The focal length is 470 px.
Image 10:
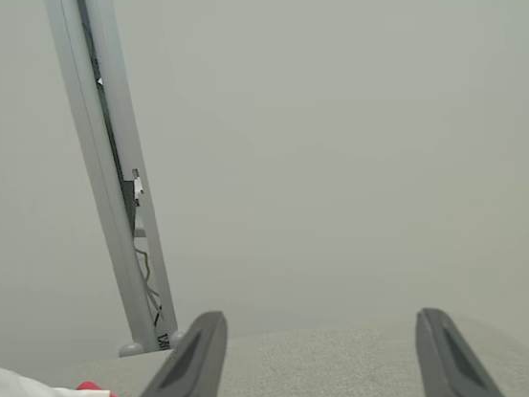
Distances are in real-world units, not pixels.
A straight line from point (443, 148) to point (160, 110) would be 16.0 inches long.
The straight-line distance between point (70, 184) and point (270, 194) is 10.5 inches.
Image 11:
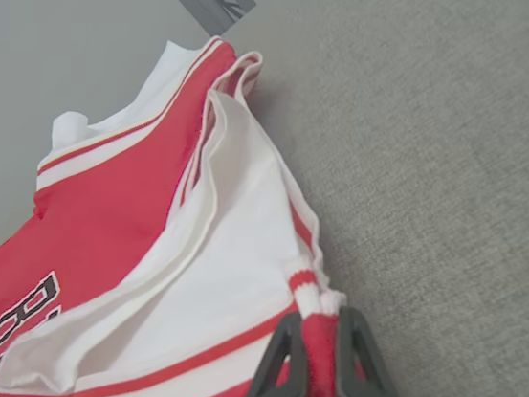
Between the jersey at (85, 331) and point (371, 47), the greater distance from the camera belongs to point (371, 47).
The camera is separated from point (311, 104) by 7.6 inches.
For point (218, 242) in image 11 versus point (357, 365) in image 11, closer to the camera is point (357, 365) in image 11.
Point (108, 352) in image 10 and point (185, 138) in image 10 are 13.1 inches apart.
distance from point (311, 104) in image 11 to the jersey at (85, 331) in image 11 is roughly 4.7 inches
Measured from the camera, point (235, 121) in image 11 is 6.8 inches away.
